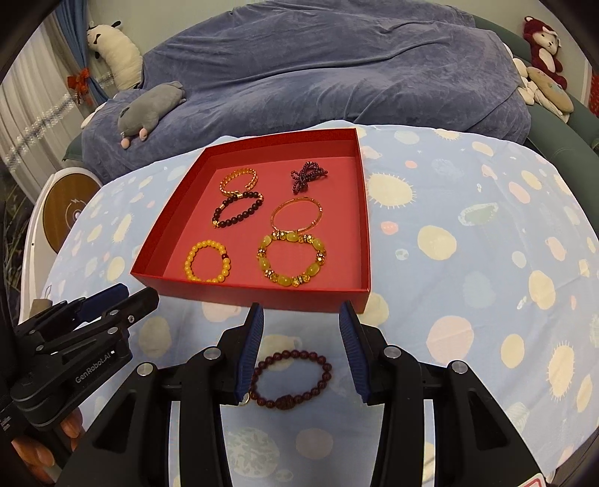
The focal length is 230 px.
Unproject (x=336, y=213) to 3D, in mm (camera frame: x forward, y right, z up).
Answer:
(263, 41, 44)

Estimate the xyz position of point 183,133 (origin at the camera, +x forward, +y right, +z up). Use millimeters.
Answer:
(780, -483, 487)

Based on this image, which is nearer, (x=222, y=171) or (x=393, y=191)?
(x=393, y=191)

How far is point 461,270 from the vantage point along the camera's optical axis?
0.638ft

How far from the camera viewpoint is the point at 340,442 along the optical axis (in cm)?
13.4

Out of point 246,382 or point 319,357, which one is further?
point 319,357

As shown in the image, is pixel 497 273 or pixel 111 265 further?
pixel 111 265

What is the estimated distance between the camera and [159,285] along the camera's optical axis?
208 millimetres

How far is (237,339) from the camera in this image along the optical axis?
88 mm

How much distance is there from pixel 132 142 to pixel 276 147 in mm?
1000

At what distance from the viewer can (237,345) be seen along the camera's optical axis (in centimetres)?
8.3

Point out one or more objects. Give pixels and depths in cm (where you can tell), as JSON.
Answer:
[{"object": "red tray", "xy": [261, 295], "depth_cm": 18.2}, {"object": "dark red bead bracelet", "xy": [291, 378]}]

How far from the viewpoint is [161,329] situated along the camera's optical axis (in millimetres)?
215

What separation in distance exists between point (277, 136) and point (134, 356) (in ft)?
1.147

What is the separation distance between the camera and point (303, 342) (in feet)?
0.619

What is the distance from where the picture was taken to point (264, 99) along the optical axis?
715 mm

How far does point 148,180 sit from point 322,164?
39.1 centimetres

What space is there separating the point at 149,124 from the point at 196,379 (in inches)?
46.05
